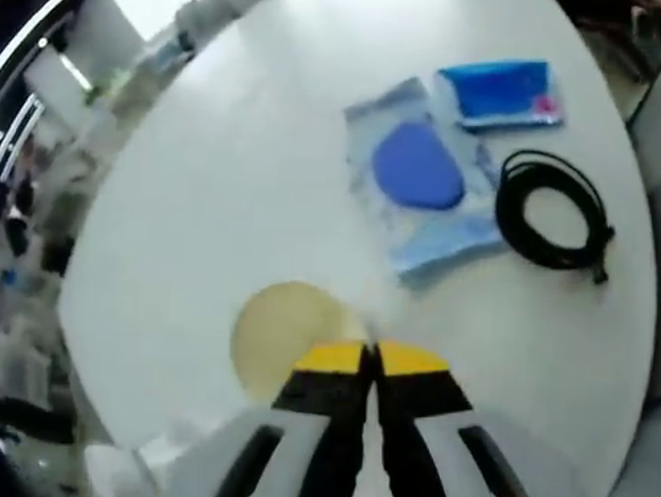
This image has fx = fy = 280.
Between the blue packet seen at (501, 93) and the spot at pixel (315, 45), the more distant from the lens is the spot at pixel (315, 45).
The spot at pixel (347, 115) lies at roughly 30.1 cm from the camera.
Straight-line distance, the spot at pixel (437, 239) to the blue packet seen at (501, 93): 18.3 cm.
